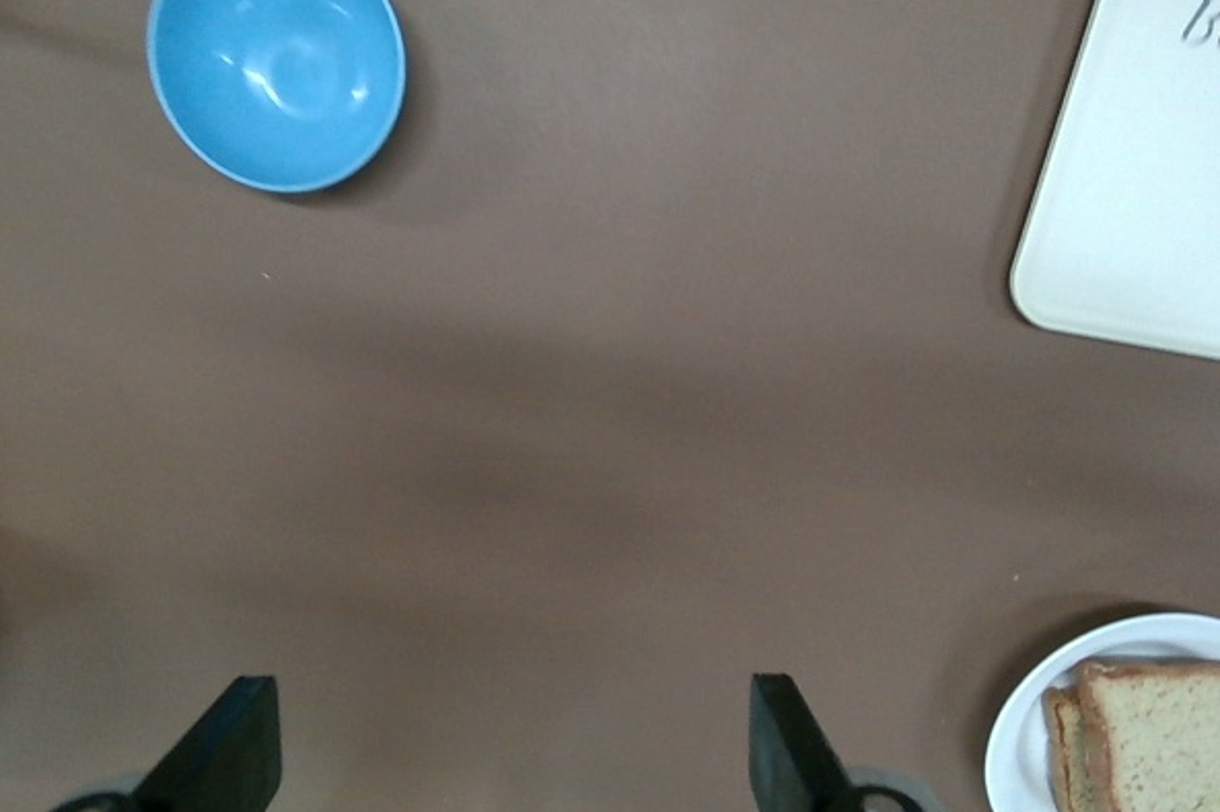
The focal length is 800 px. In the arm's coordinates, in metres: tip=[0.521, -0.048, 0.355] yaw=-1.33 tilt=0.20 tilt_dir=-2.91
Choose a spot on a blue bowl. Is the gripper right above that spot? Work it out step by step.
Blue bowl: at (276, 52)
Where the gripper would land: (552, 326)
Gap right in the image ≈ -0.153 m
Gap up in the image ≈ 0.165 m
Image right, in the arm's axes = (cos(yaw), sin(yaw)) = (cos(-1.33), sin(-1.33)) = (0.238, -0.971)
Image up, in the arm's axes = (-sin(yaw), cos(yaw)) = (0.971, 0.238)
Move = gap right × image right + gap up × image up = -0.153 × (0.238, -0.971) + 0.165 × (0.971, 0.238) = (0.124, 0.188) m
New position = tip + move = (0.521, -0.048) + (0.124, 0.188) = (0.645, 0.140) m
Length of the move = √(0.124² + 0.188²) = 0.225 m
Lined up (within 0.02 m)? 0.225 ≥ 0.02, so no
